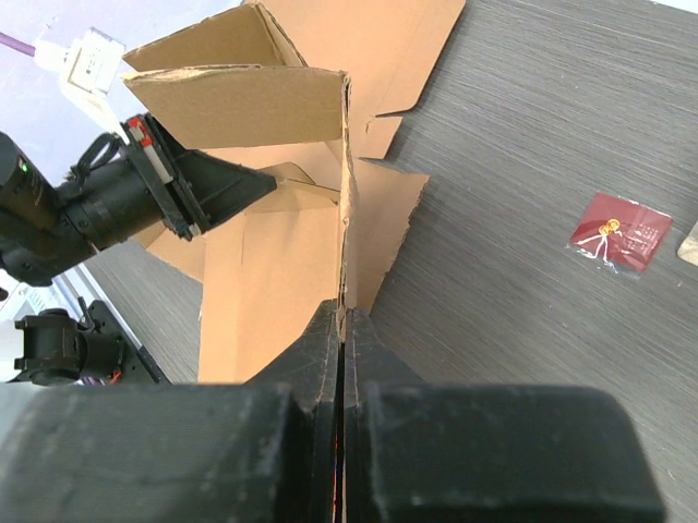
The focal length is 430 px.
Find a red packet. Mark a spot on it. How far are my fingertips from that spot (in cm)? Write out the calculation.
Where the fingertips would meet: pixel (342, 312), depth ~ 14.9 cm
Red packet: pixel (618, 233), depth ~ 40.4 cm
Ahead = object depth - fingertip depth = 40.4 - 14.9 = 25.5 cm
Right of the fingertips ~ 25.9 cm
Down from the fingertips ~ -4.4 cm
Straight-line distance = sqrt(ahead**2 + right**2 + down**2) = sqrt(25.5**2 + 25.9**2 + (-4.4)**2) = 36.6 cm
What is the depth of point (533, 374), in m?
0.41
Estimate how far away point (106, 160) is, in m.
0.32
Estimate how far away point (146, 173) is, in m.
0.30
